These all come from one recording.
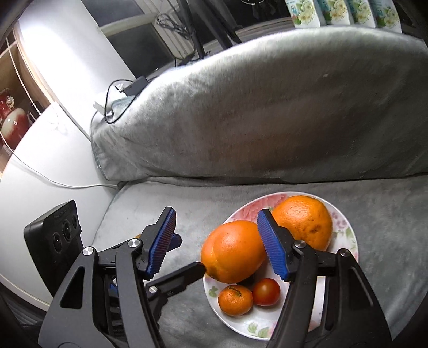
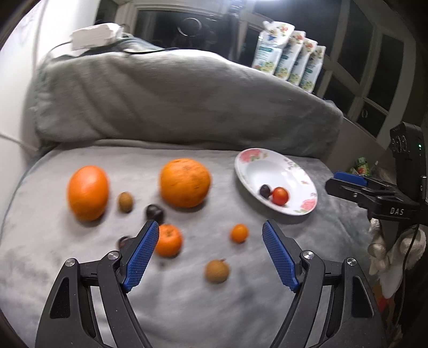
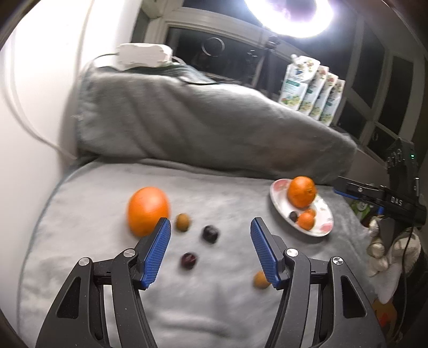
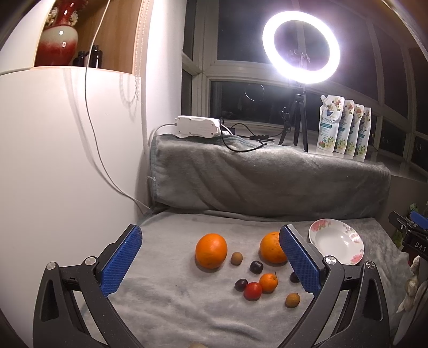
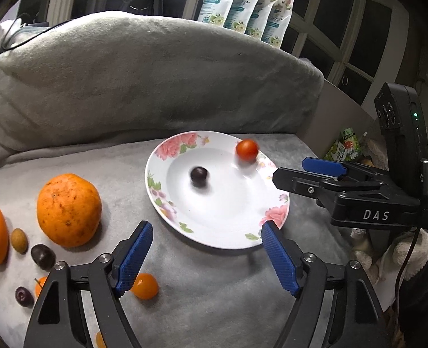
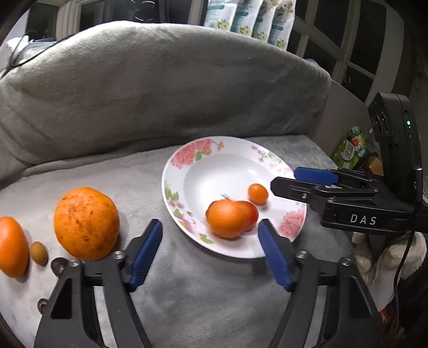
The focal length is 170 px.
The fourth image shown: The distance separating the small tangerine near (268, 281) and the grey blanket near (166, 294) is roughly 183 millimeters.
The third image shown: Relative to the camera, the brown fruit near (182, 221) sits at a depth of 239 millimeters.
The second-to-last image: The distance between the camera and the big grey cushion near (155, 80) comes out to 191 millimeters.
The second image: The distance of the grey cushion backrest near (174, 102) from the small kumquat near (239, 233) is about 240 millimeters.
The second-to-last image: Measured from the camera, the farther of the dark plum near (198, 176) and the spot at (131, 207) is the dark plum near (198, 176).
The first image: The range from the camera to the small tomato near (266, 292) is 127 millimeters.
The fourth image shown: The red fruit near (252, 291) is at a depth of 226 millimeters.
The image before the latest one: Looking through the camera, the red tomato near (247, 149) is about 232 millimeters away.
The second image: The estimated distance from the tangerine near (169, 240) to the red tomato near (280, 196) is 192 millimeters.
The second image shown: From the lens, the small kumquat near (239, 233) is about 198 millimeters away.
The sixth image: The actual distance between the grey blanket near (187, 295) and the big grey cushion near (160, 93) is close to 229 millimeters.
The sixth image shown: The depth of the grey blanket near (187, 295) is 119 millimeters.
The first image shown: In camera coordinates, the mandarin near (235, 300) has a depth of 122 millimeters.
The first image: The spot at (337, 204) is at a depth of 171 millimeters.
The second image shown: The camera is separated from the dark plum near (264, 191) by 268 millimeters.
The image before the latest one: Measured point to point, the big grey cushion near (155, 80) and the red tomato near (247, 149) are 156 millimeters apart.
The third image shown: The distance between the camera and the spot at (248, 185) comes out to 383 millimeters.
